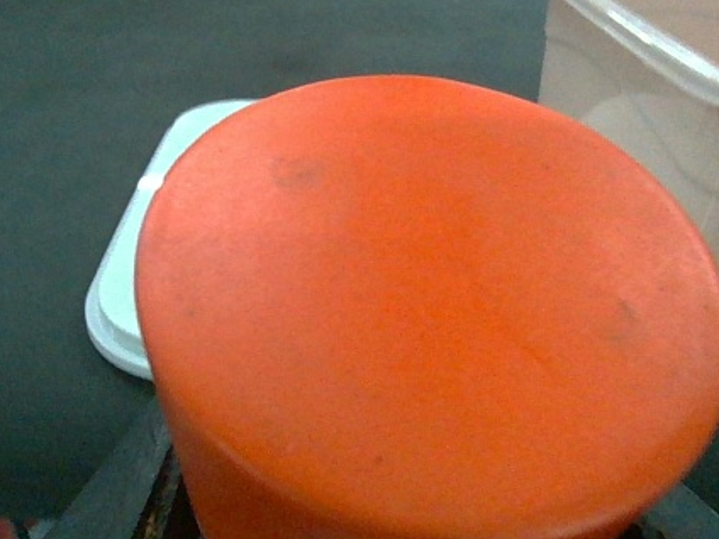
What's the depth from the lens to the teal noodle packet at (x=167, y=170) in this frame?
not in the image
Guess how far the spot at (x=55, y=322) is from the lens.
33.9 centimeters
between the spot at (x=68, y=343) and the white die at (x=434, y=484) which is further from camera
not in this picture
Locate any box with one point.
(x=714, y=109)
